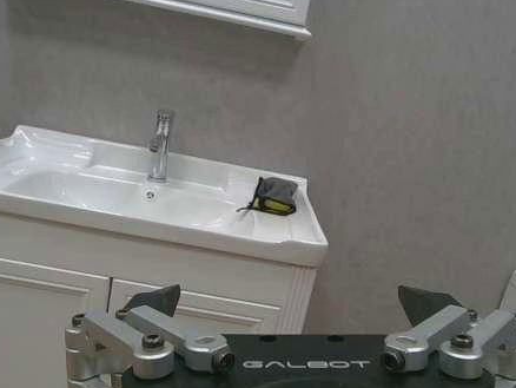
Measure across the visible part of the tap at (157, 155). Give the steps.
True size ≈ 19.1 cm
Opposite edges: (154, 181), (164, 110)
Apparent size = √((164 − 154)² + (181 − 110)²) = 72 px
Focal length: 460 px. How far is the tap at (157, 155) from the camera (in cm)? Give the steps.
Distance = focal length × true size / apparent size = 460 × 19.1 / 72 = 122.0 cm
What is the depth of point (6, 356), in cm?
90.1
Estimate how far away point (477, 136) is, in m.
1.304
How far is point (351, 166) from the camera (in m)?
1.309
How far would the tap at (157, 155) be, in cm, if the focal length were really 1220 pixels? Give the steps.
Distance = focal length × true size / apparent size = 1220 × 19.1 / 72 = 323.6 cm
